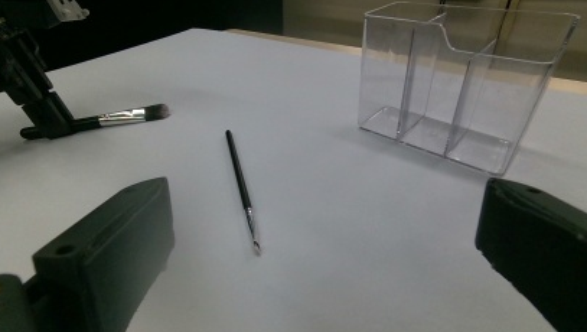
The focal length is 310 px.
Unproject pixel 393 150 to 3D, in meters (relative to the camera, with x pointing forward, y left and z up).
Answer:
(0.266, -0.085, 0.013)

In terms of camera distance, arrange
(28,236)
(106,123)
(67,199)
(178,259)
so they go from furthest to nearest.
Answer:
(106,123) > (67,199) > (28,236) > (178,259)

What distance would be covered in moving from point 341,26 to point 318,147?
148.1 cm

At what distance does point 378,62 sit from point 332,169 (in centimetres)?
9.3

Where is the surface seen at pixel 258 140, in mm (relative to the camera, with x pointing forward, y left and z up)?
(291, 32, 23)

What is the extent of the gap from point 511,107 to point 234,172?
20.0 centimetres

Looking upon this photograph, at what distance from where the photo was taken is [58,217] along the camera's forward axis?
0.734ft

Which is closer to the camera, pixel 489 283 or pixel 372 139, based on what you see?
pixel 489 283

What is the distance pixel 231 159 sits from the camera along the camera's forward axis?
270 millimetres

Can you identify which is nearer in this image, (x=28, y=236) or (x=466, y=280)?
(x=466, y=280)

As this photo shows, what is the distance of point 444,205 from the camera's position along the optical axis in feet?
0.69

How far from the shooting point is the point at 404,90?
0.24 meters

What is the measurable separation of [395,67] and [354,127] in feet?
0.24

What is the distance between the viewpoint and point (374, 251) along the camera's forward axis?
18.5 cm

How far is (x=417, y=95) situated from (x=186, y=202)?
19.2 centimetres

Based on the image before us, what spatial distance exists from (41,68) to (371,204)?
0.34 meters

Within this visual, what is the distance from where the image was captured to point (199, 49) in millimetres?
534

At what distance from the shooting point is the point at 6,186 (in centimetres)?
25.6

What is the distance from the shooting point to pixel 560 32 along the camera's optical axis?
0.675 feet

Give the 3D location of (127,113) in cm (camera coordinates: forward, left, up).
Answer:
(33.3, 17.7, 5.6)

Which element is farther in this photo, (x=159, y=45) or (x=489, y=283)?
(x=159, y=45)

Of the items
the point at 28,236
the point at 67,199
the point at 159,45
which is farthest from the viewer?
the point at 159,45

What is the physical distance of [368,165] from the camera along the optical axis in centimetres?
25.2
